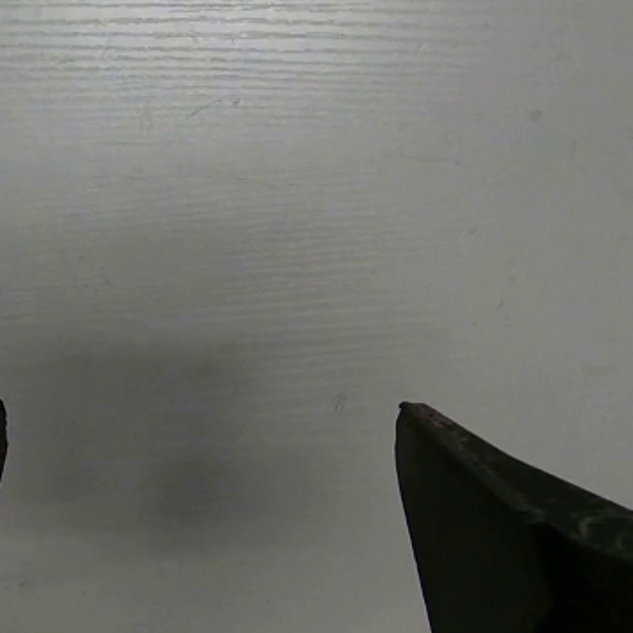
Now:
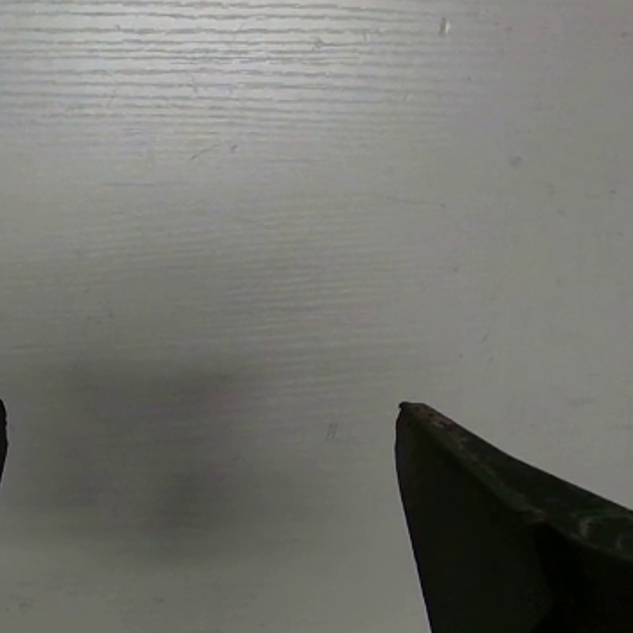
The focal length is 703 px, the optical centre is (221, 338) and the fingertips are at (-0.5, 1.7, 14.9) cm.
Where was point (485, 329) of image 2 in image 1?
[500, 294]
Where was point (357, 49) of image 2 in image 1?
out of view
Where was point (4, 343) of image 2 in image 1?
out of view
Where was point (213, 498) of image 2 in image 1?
[216, 479]
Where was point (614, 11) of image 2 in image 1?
out of view
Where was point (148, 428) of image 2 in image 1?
[149, 405]
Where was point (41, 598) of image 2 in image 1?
[41, 583]
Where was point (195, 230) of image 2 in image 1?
[196, 192]
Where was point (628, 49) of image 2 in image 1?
out of view
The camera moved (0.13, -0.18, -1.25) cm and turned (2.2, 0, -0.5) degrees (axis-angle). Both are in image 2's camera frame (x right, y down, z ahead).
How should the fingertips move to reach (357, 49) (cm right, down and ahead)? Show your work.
Same point in image 1: out of view, so can't triangulate
Depth by eye ≈ 23.9 cm
Right of the camera = (x - centre x) * depth / focal length = (357 - 221) * 23.9 / 703 = 4.6 cm
Down from the camera = (y - centre y) * depth / focal length = (49 - 338) * 23.9 / 703 = -9.8 cm
Offset = (right, down, depth) - fingertips = (4.6, -9.8, 23.9) - (-0.5, 1.7, 14.9) = (5.1, -11.5, 9.0) cm
Is that point where the fingertips would close? no
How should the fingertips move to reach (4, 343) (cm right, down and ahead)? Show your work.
Same point in image 1: out of view, so can't triangulate
Depth by eye ≈ 25.5 cm
Right of the camera = (x - centre x) * depth / focal length = (4 - 221) * 25.5 / 703 = -7.9 cm
Down from the camera = (y - centre y) * depth / focal length = (343 - 338) * 25.5 / 703 = 0.2 cm
Offset = (right, down, depth) - fingertips = (-7.9, 0.2, 25.5) - (-0.5, 1.7, 14.9) = (-7.4, -1.5, 10.6) cm
Is that point where the fingertips would close? no
